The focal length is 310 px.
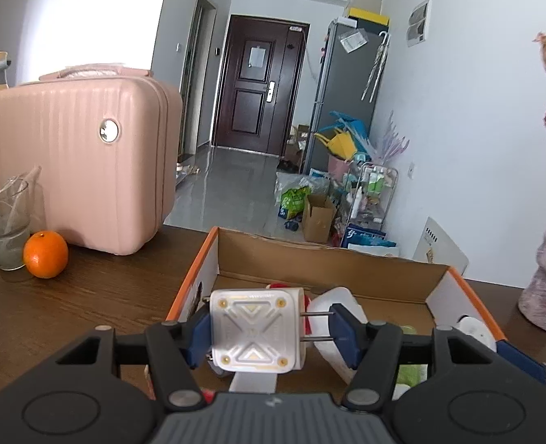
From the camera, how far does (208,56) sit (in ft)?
11.486

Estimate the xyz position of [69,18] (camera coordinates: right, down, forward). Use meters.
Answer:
(-1.929, -1.965, 1.916)

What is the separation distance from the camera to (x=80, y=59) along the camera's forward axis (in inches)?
82.46

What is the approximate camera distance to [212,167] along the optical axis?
11.869 ft

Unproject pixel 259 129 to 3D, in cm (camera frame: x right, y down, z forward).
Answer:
(-20.2, -138.1, 444.3)

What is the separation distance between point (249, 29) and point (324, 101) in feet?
7.263

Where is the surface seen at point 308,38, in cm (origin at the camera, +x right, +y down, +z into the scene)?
(50.3, -264.0, 381.4)

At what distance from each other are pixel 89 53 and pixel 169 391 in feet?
9.965

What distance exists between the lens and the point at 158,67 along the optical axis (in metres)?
2.306

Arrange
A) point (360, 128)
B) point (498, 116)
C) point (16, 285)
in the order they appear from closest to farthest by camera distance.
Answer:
point (16, 285) < point (498, 116) < point (360, 128)

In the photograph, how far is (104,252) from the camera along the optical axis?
38.6 cm

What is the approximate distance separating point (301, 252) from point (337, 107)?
8.586ft

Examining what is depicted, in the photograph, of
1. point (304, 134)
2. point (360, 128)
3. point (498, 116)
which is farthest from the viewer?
point (304, 134)

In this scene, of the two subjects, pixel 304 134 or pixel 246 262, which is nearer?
pixel 246 262

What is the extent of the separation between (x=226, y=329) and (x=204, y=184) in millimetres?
3007

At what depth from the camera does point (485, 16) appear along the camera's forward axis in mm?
862

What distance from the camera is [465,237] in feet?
3.340

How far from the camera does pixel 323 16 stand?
3631 mm

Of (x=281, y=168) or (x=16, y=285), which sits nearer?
(x=16, y=285)

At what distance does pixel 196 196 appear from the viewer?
2.727 m

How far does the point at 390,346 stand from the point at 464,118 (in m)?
1.404

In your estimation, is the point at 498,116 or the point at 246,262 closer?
the point at 246,262

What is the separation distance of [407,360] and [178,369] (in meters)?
0.076
